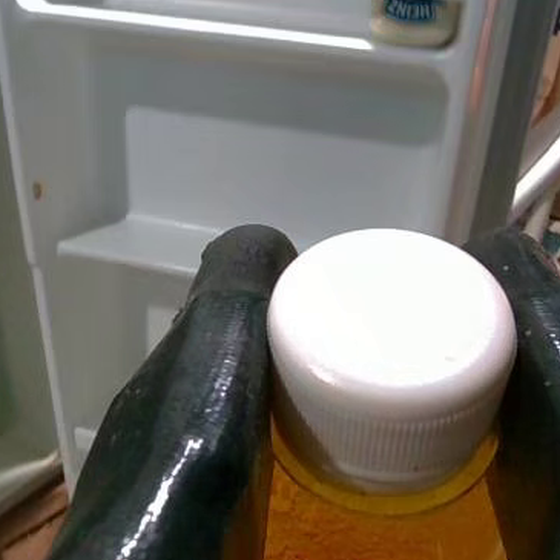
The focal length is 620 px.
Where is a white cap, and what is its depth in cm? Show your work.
Pixel: (392, 332)
Edge pixels: (392, 230), (392, 493)
Apparent span = 493 - 230 = 263 px
Actual span ~ 3.0 cm
Depth = focal length * actual span / apparent span = 620 * 3.0 / 263 = 7.1 cm
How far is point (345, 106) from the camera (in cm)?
48.8
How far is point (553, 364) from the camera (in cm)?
6.4
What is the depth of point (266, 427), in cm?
6.7
